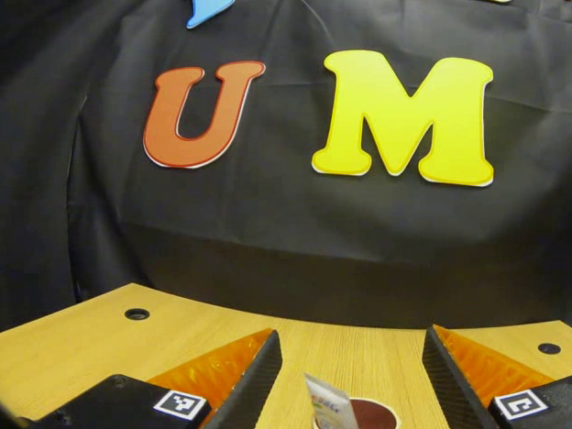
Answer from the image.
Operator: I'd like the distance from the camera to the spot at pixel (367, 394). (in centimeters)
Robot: 31.4 cm.
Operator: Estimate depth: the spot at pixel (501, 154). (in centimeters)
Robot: 42.2 cm.
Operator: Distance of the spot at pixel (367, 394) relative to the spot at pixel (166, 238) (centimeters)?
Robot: 51.3 cm.
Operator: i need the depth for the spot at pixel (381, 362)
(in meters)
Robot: 0.395 m.
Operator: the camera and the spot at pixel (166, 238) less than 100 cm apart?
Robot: Yep.
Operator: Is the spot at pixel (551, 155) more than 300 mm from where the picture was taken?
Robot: Yep.
